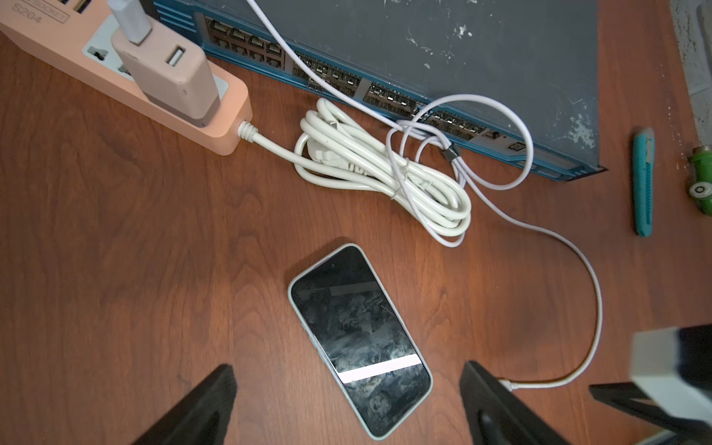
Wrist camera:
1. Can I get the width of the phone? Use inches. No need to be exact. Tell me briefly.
Best guess: 3 in.
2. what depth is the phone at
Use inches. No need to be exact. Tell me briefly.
Approximately 8 in.
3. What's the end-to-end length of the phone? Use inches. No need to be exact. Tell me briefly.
Probably 6 in.
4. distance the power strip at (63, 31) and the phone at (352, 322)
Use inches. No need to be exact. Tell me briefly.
Around 11 in, point to point.
